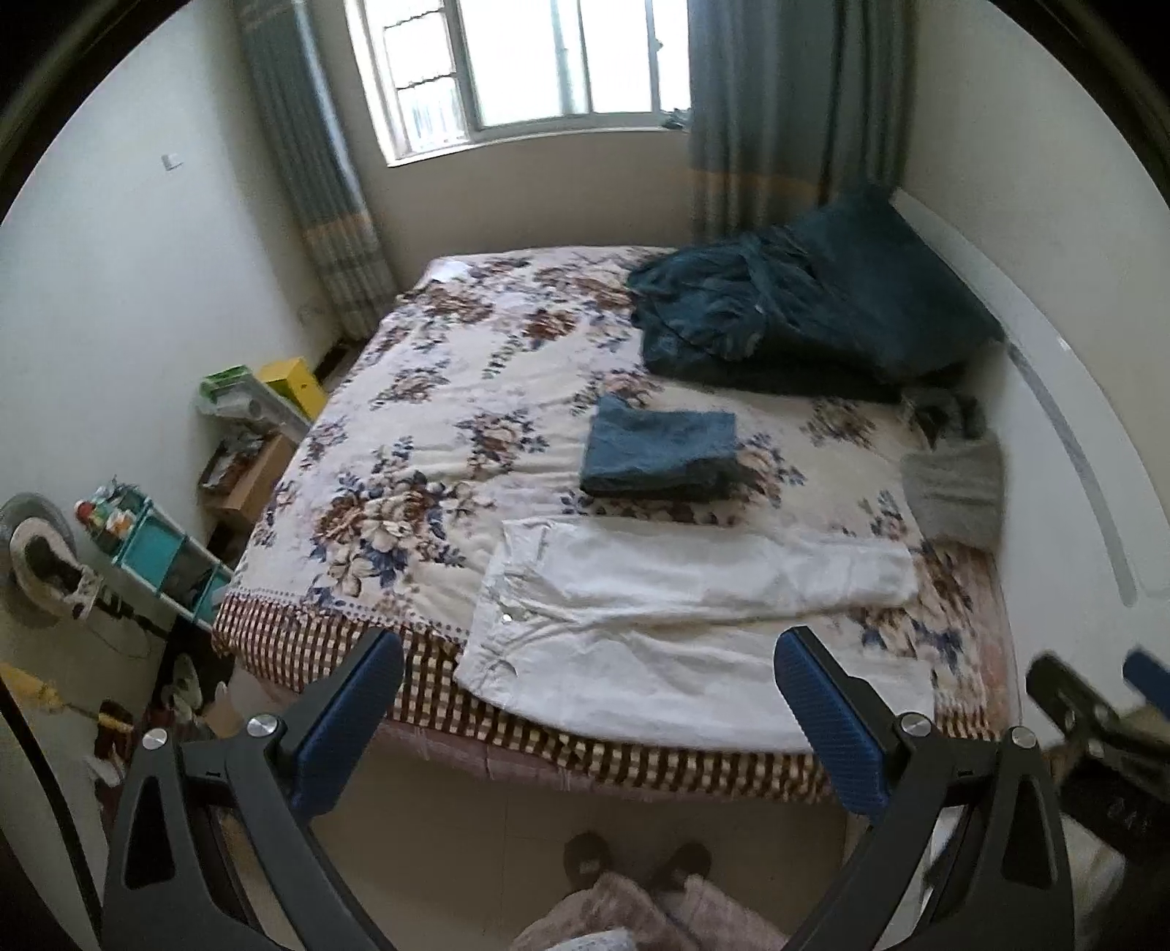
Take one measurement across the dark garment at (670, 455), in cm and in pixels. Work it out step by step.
Actual span ≈ 30.6 cm
Edge pixels: (588, 442), (739, 466)
Span in pixels = sqrt((739 - 588)^2 + (466 - 442)^2) = 153 px
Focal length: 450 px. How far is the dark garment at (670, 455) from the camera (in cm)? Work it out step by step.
Depth = focal length * actual span / span in pixels = 450 * 30.6 / 153 = 90.0 cm
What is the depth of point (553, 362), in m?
1.190
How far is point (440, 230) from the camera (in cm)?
184.7
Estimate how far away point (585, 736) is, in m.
0.642
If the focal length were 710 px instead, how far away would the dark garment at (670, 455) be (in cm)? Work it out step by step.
Depth = focal length * actual span / span in pixels = 710 * 30.6 / 153 = 142.0 cm
